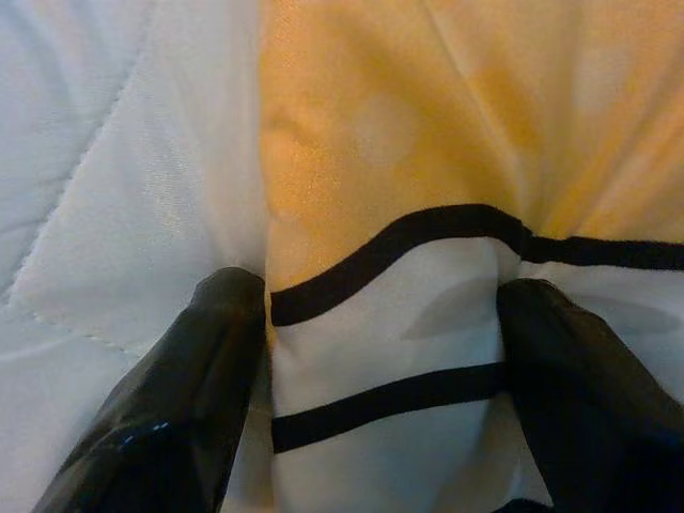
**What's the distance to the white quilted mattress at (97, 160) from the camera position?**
9 cm

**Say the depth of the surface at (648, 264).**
9 cm

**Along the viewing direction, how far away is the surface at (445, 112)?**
7 cm

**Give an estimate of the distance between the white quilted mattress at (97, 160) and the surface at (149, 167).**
1 cm

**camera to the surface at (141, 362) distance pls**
7 cm

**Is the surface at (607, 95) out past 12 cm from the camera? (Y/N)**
N

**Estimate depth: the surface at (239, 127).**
8 cm

